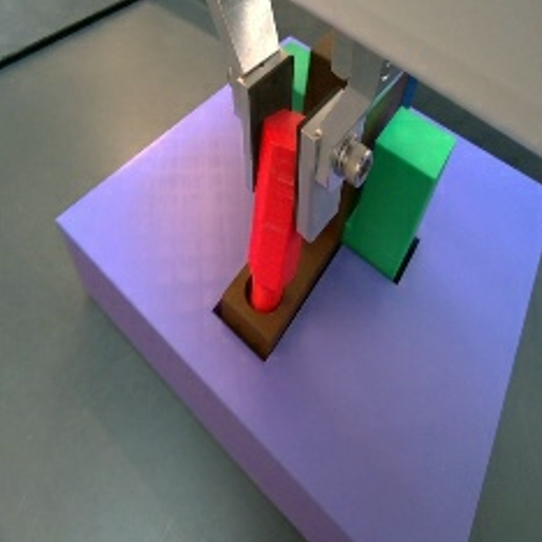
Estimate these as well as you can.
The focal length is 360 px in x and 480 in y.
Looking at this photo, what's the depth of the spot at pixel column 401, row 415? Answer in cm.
16.4 cm
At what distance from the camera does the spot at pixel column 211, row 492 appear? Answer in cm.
19.3 cm
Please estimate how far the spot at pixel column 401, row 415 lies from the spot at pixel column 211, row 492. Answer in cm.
10.3 cm
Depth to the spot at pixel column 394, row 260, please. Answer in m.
0.193 m
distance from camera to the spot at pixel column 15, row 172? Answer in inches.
11.4 in
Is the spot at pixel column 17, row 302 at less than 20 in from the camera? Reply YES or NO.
YES
